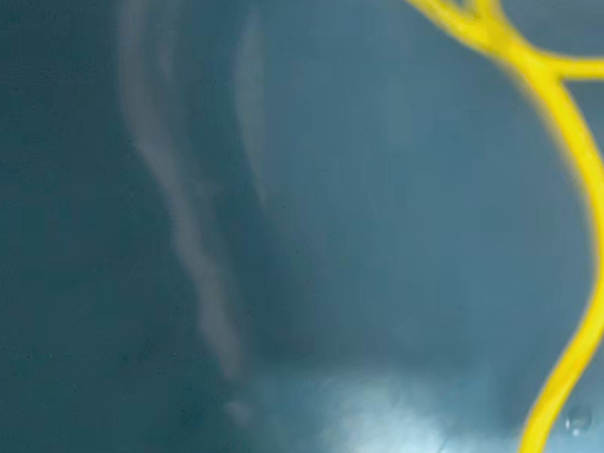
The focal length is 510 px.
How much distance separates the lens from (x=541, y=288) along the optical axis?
9.4 centimetres

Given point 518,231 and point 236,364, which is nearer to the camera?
point 518,231

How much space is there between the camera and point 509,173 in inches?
3.63

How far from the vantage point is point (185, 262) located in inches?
4.34

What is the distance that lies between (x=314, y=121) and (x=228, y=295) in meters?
0.04

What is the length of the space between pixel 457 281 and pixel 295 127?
4.2 centimetres

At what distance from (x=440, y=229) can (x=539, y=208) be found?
20 millimetres

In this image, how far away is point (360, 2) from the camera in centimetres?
9.6

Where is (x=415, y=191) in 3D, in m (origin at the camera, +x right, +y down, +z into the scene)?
(0.022, -0.006, 0.098)

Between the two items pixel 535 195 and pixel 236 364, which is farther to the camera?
pixel 236 364

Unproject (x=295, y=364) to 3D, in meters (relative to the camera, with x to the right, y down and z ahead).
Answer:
(-0.001, 0.028, 0.112)

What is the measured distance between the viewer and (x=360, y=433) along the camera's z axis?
0.11m

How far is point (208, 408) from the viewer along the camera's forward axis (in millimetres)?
112

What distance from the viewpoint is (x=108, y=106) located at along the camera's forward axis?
10.2cm

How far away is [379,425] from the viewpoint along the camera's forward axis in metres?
0.11

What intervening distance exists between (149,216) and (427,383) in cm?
6.2

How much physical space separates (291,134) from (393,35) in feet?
0.09

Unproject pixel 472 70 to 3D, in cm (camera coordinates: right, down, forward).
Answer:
(3.1, -2.7, 9.2)

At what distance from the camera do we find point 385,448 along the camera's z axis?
0.11m
